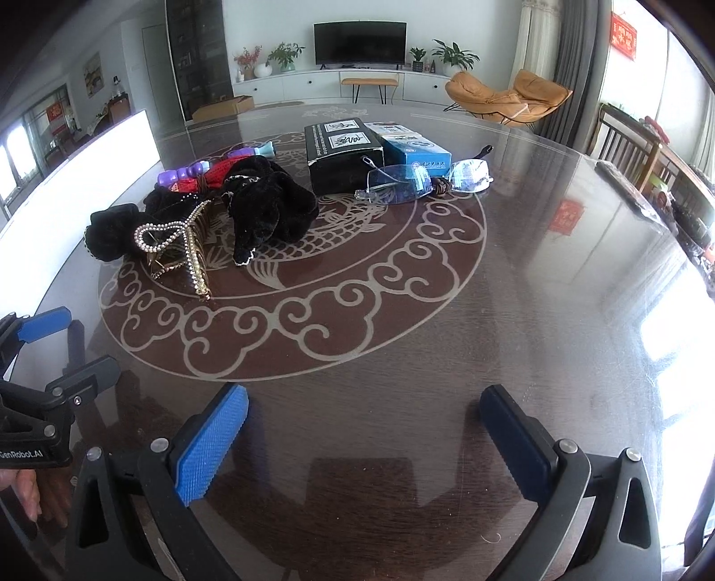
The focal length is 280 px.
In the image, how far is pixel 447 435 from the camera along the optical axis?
0.107 meters

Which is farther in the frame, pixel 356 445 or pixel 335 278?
pixel 335 278

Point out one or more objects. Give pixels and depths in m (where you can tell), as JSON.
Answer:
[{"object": "bright white panel", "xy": [90, 152]}, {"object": "black box", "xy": [344, 152], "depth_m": 0.187}, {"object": "blue box", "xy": [420, 150], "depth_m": 0.196}, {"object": "purple toy", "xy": [183, 174], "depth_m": 0.205}]

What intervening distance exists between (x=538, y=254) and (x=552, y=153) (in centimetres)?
35.4

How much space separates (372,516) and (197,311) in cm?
14.3

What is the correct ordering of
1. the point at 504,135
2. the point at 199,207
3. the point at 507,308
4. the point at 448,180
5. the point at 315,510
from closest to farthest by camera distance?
the point at 315,510 < the point at 507,308 < the point at 199,207 < the point at 448,180 < the point at 504,135

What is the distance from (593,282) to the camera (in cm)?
16.2

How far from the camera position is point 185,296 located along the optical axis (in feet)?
0.500

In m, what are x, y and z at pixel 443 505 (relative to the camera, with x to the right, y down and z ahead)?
(0.034, 0.082, 0.089)

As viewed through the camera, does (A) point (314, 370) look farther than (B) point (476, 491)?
Yes

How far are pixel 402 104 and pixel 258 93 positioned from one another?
59.55 inches

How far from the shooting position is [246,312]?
0.477ft

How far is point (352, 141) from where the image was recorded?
201 mm

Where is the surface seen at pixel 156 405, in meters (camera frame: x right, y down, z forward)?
(-0.108, 0.052, 0.110)

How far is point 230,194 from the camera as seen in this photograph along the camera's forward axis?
0.550 feet

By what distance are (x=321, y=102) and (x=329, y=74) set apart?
324 millimetres

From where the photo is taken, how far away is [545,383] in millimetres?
119

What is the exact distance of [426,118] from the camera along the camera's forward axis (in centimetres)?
38.3
